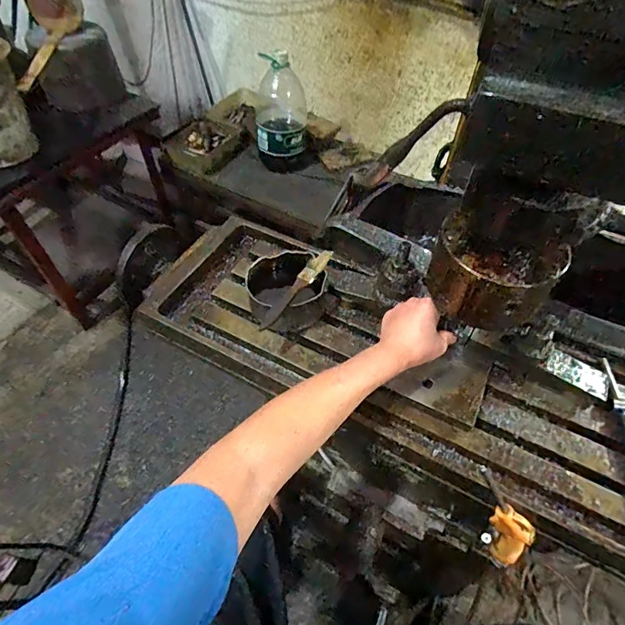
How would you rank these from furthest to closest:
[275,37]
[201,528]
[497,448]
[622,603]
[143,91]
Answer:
[143,91]
[275,37]
[622,603]
[497,448]
[201,528]

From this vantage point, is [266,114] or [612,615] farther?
[266,114]

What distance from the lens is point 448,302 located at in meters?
0.442

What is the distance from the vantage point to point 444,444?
1.638 feet

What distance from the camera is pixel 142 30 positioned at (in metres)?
1.756

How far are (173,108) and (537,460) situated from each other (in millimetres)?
2147

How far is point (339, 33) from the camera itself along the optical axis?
1.532 m

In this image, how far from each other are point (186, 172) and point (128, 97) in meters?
0.292

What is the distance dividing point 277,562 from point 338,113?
1.627 meters

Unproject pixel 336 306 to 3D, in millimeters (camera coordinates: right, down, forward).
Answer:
(34, -8, 599)

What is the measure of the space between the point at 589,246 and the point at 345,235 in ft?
1.323

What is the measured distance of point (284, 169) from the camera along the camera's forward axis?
150.6 cm

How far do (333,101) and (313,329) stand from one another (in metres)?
1.452

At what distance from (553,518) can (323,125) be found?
1455 millimetres

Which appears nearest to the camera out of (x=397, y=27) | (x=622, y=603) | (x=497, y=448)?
(x=497, y=448)

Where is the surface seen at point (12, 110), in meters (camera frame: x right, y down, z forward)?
(-0.786, -0.528, 1.087)

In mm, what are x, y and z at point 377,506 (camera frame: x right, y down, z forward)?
(95, 283, 605)

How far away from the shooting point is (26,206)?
1.983 meters

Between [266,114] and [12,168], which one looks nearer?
[12,168]

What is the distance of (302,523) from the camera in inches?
25.22

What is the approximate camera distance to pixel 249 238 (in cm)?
72.6

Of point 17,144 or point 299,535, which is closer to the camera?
point 299,535

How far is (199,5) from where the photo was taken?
1735 mm
